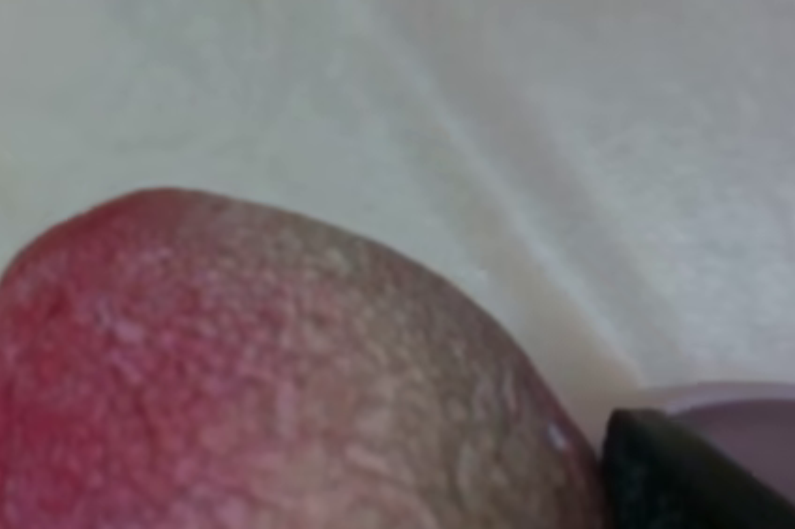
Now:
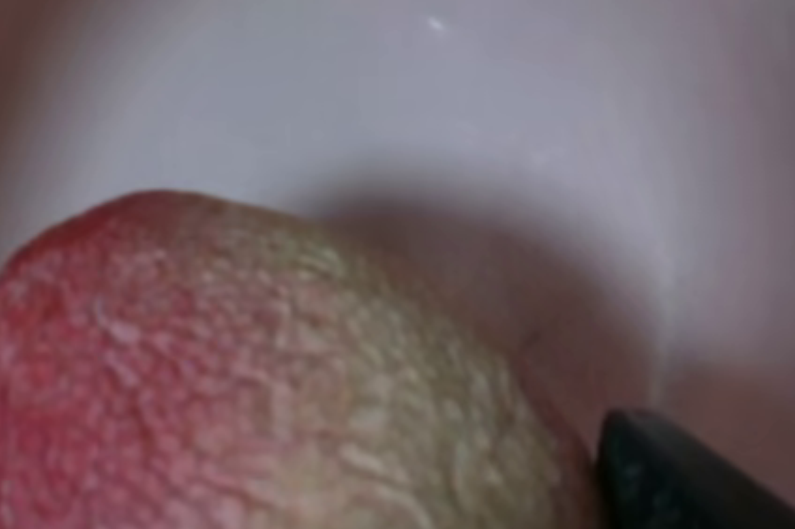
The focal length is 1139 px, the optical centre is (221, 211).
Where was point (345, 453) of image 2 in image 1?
moved
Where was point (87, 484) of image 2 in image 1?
moved
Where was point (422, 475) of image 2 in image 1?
moved
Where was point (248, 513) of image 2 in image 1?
moved
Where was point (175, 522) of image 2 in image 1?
moved
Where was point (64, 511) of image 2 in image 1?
moved
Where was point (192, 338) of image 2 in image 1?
moved
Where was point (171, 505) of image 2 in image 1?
moved
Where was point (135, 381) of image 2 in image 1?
moved
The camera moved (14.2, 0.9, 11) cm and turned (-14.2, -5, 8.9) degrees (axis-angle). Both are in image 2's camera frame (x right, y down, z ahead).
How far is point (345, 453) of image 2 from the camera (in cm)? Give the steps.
In image 1: it moved, so can't triangulate
Depth ≈ 8.8 cm
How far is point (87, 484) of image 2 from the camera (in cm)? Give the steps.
In image 1: it moved, so can't triangulate
Depth ≈ 8.7 cm
